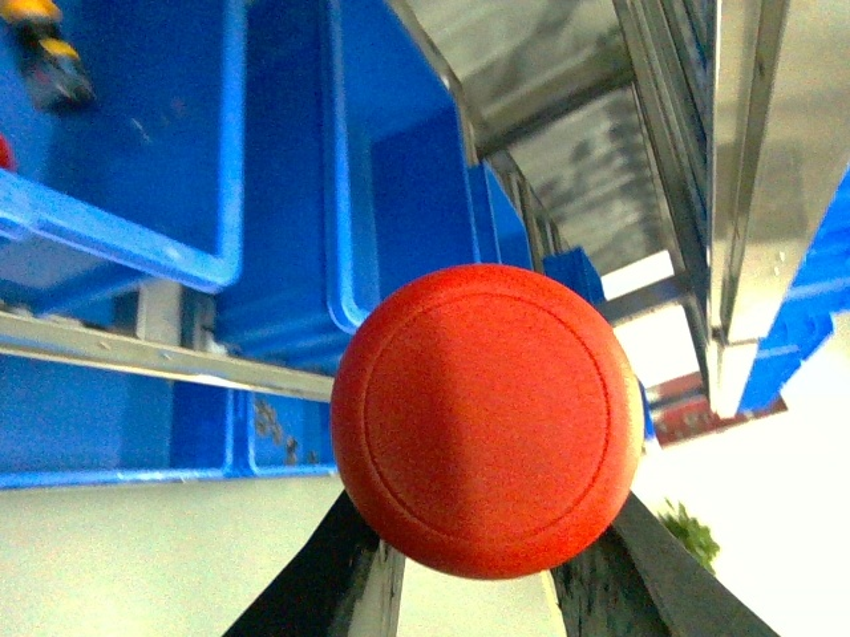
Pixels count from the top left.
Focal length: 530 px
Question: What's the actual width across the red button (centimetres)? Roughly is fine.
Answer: 4 cm.

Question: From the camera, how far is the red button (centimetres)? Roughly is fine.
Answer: 6 cm.

